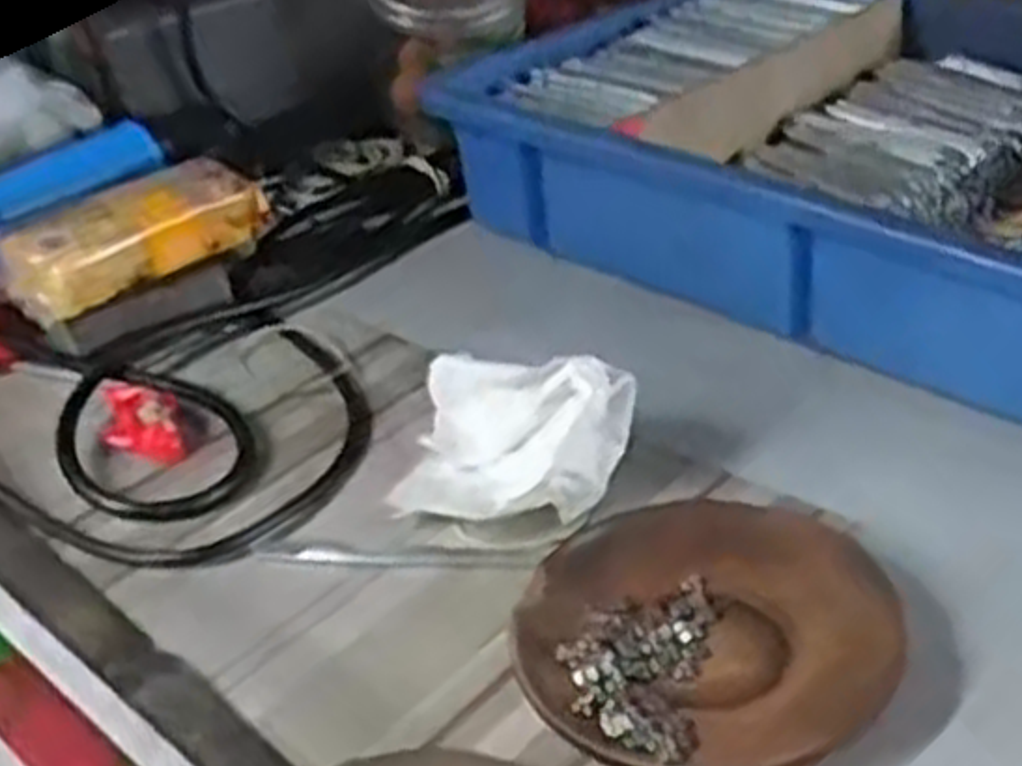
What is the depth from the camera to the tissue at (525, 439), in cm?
47.9
